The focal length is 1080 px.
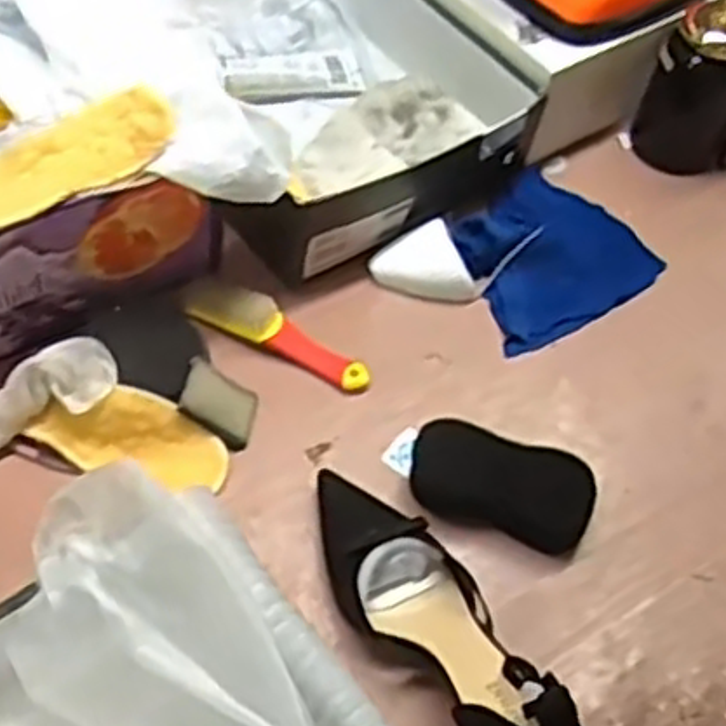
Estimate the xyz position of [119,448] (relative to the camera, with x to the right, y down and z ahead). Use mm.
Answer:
(-169, 59, 740)

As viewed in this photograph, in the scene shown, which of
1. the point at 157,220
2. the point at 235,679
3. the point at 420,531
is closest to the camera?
the point at 235,679

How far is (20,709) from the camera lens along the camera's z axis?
1.996ft

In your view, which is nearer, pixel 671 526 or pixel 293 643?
pixel 293 643

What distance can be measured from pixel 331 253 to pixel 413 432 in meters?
0.162

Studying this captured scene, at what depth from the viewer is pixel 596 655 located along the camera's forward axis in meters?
0.712

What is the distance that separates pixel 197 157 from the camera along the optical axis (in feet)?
2.345

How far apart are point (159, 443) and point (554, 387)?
0.307 m

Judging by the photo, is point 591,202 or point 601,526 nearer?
point 601,526

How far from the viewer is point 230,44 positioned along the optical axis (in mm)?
968

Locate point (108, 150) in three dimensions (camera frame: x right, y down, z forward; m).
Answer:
(-0.172, -0.144, 0.720)

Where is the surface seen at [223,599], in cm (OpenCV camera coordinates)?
(-7.4, 12.5, 56.6)

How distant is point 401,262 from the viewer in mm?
867

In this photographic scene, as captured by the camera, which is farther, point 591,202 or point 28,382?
point 591,202

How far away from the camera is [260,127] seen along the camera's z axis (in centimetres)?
74.7

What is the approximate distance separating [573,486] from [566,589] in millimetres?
70

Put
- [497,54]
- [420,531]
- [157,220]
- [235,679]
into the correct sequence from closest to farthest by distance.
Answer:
[235,679] < [420,531] < [157,220] < [497,54]

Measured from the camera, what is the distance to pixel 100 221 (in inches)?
28.91

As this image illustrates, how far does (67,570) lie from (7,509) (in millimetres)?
171

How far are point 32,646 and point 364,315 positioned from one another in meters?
0.365

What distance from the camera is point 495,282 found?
2.875 feet

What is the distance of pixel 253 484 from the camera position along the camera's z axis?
753 mm

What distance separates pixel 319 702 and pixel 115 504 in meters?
0.151
